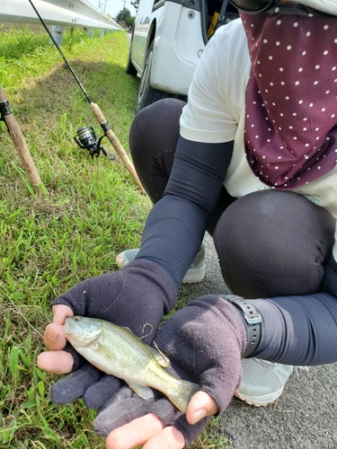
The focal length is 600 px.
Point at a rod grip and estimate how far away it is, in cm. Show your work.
Position in the image: (118, 146)
Opposite edges: (92, 103), (145, 192)
Size in the image = sqrt((145 - 92)^2 + (192 - 103)^2) = 104 px
True size ≈ 29.3 cm
Depth = focal length * true size / size in the image = 600 * 29.3 / 104 = 169.0 cm
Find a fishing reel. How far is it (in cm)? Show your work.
Position in the image: (90, 141)
Opposite edges: (77, 129), (106, 155)
Size in the image = sqrt((106 - 77)^2 + (155 - 129)^2) = 39 px
True size ≈ 10.8 cm
Depth = focal length * true size / size in the image = 600 * 10.8 / 39 = 166.2 cm
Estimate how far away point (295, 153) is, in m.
1.01
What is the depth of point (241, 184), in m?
1.17
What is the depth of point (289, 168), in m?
1.04
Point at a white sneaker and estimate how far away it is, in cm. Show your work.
Position in the image: (189, 276)
Opposite edges: (116, 257), (204, 269)
Size in the image = sqrt((204 - 116)^2 + (269 - 257)^2) = 89 px
True size ≈ 20.4 cm
Depth = focal length * true size / size in the image = 600 * 20.4 / 89 = 137.5 cm
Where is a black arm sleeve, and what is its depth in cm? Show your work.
Position in the image: (185, 206)
Opposite edges: (162, 266), (210, 144)
Size in the image = sqrt((210 - 162)^2 + (266 - 144)^2) = 131 px
True size ≈ 25.2 cm
Depth = focal length * true size / size in the image = 600 * 25.2 / 131 = 115.4 cm
